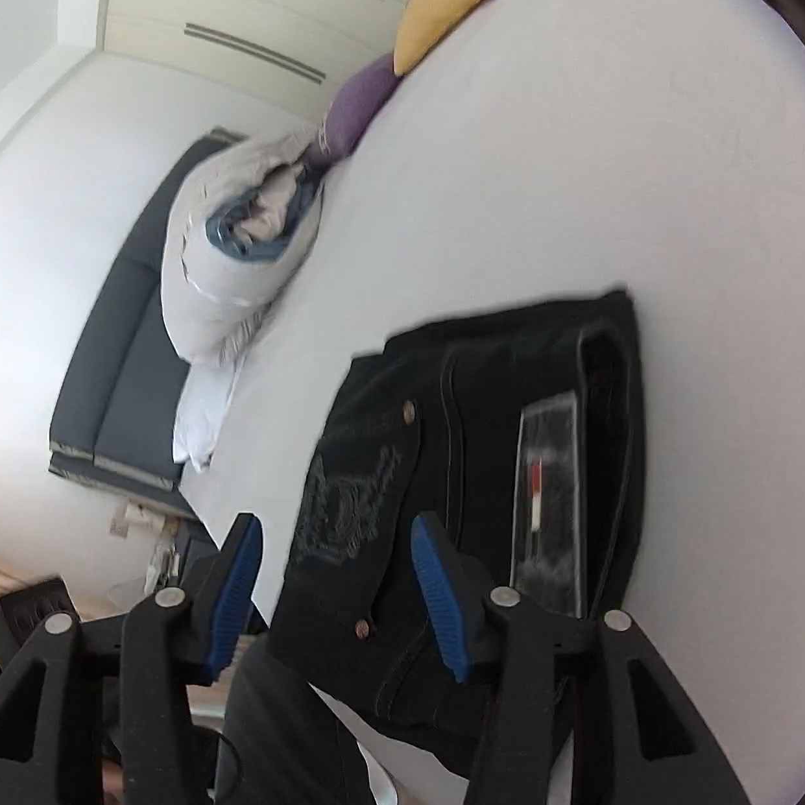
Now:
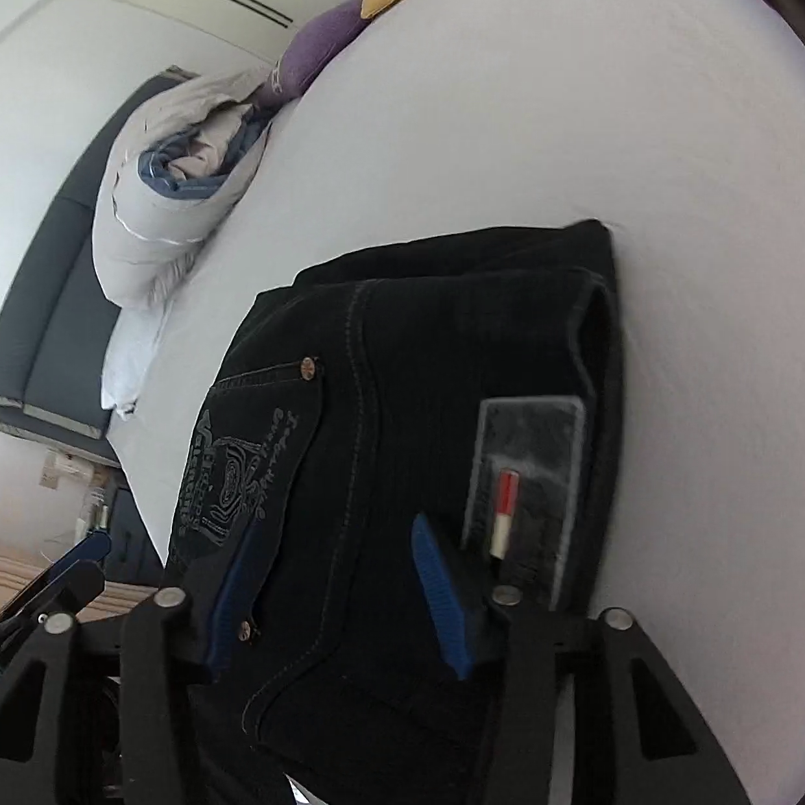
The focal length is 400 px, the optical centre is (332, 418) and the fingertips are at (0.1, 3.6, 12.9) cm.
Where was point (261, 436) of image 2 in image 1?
[371, 471]
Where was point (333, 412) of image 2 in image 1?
[429, 447]
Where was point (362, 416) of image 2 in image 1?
[452, 441]
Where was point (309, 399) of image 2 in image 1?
[410, 438]
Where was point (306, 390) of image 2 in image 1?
[408, 431]
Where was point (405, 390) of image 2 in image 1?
[483, 419]
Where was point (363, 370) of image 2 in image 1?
[452, 411]
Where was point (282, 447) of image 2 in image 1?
[390, 478]
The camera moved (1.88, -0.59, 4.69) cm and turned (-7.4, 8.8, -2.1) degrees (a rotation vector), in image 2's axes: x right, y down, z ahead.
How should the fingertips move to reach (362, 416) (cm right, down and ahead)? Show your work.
Match in image 1: (452, 441)
Lens distortion: too large to triangulate
Estimated depth ~ 16.0 cm
Right of the camera = (x - centre x) * depth / focal length = (362 - 332) * 16.0 / 400 = 1.2 cm
Down from the camera = (y - centre y) * depth / focal length = (416 - 418) * 16.0 / 400 = -0.1 cm
From the fingertips = (right, down, depth) - fingertips = (1.2, -0.1, 16.0) - (0.1, 3.6, 12.9) = (1.1, -3.7, 3.1) cm
Would the fingertips close on that exact spot? no
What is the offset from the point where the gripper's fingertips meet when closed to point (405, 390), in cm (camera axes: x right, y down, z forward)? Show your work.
Match in image 1: (483, 419)
Lens distortion: too large to triangulate
Estimated depth ~ 14.6 cm
Right of the camera = (x - centre x) * depth / focal length = (405 - 332) * 14.6 / 400 = 2.7 cm
Down from the camera = (y - centre y) * depth / focal length = (390 - 418) * 14.6 / 400 = -1.0 cm
From the fingertips = (right, down, depth) - fingertips = (2.7, -1.0, 14.6) - (0.1, 3.6, 12.9) = (2.6, -4.6, 1.7) cm
Would the fingertips close on that exact spot? no
